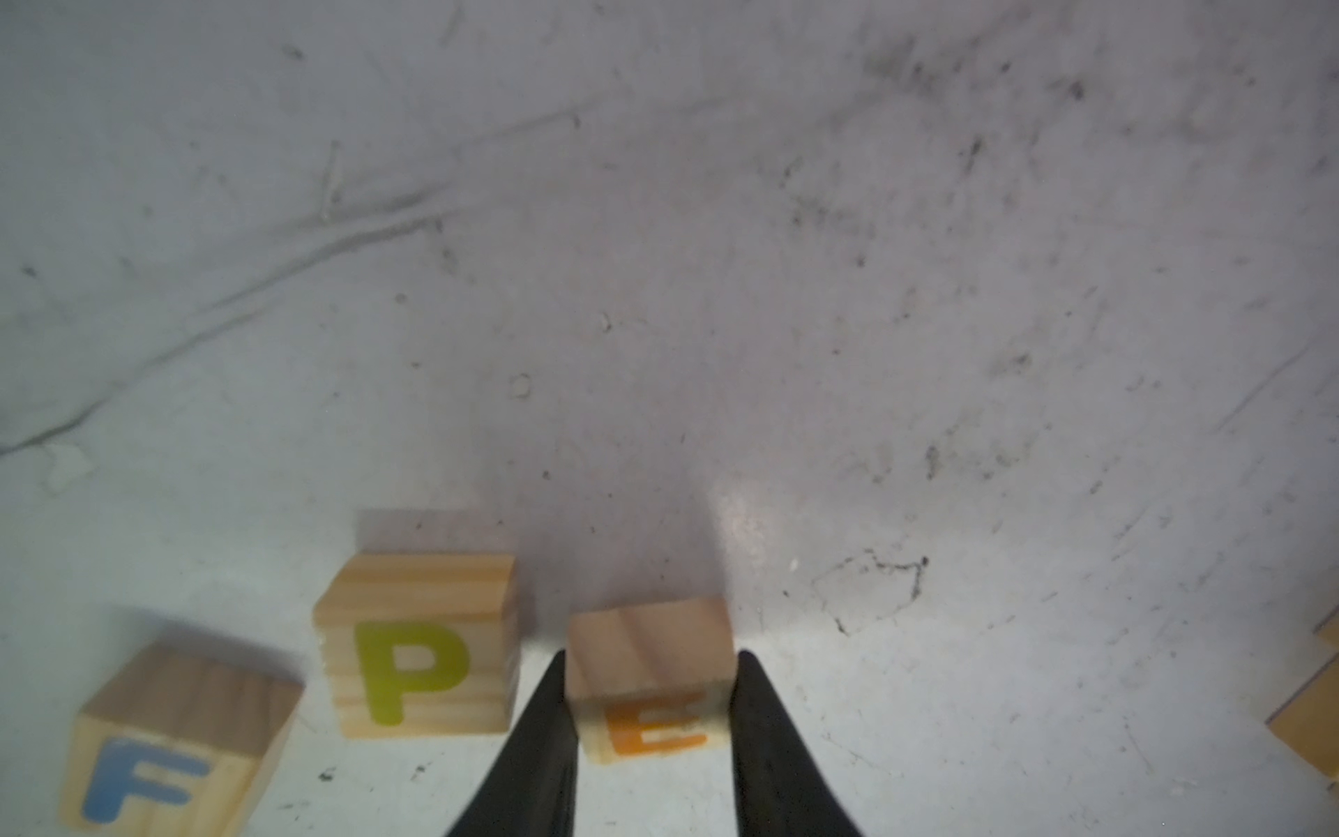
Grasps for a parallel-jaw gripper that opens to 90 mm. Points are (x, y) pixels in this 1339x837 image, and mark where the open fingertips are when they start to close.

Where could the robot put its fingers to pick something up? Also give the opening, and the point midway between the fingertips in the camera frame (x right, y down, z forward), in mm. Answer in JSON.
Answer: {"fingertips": [[295, 632], [576, 619]], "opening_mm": 53, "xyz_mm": [-43, 39, 92]}

